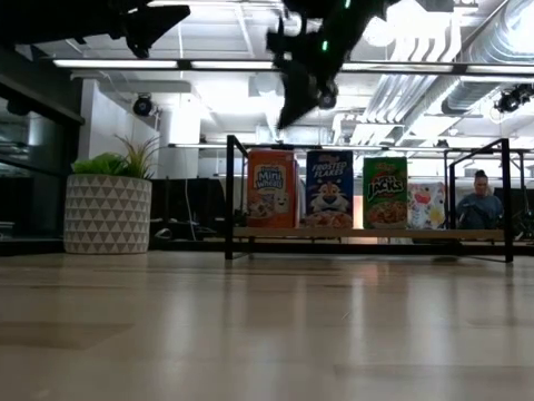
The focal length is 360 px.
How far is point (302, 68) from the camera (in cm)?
44.1
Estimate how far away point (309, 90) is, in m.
0.45
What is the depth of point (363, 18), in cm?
47.9
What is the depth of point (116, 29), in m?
0.46
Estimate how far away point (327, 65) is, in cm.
49.7
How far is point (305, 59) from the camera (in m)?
0.50
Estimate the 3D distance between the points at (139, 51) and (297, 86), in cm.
24.8
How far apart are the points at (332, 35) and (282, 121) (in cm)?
14.0
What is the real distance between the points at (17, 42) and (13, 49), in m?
0.01
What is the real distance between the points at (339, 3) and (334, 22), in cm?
2.4
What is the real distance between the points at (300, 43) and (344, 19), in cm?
6.5
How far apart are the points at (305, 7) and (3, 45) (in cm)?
37.2
